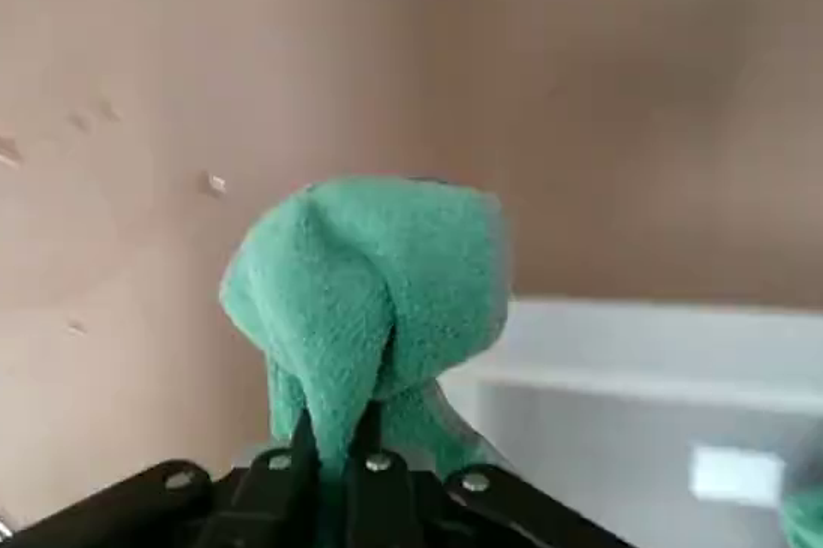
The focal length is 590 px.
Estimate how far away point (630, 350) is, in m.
0.294
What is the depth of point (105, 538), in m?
0.088
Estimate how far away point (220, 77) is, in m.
0.359
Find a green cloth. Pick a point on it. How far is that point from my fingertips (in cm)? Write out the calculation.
Where the fingertips would meet: pixel (347, 415), depth ≈ 15.6 cm
Green cloth: pixel (367, 286), depth ≈ 12.8 cm
Forward = object depth − fingertip depth = 12.8 − 15.6 = -2.8 cm
Right of the fingertips ≈ 0.6 cm
Down from the fingertips ≈ -3.7 cm
Distance = √(forward² + right² + down²) = √((-2.8)² + 0.6² + (-3.7)²) = 4.7 cm
